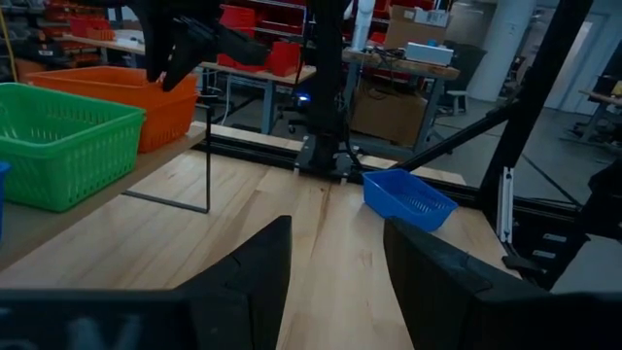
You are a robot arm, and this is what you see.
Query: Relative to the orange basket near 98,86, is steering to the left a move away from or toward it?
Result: toward
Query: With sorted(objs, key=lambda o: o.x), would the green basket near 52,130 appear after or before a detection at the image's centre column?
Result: before
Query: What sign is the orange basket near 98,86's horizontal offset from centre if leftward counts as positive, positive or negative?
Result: positive
